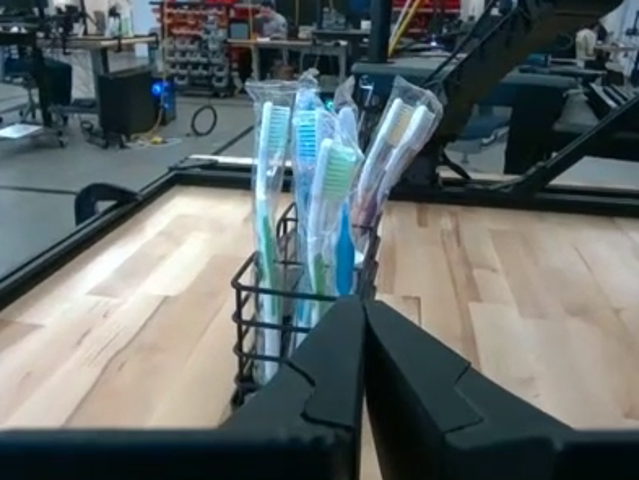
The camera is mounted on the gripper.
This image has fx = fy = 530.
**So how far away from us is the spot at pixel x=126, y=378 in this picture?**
Approx. 0.404 m

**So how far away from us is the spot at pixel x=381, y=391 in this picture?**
Approx. 0.087 m

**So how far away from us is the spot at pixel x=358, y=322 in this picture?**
Approx. 0.093 m

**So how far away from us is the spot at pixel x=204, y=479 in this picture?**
Approx. 0.036 m

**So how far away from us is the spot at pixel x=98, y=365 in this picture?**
Approx. 0.417 m

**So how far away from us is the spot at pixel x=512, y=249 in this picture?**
Approx. 0.631 m

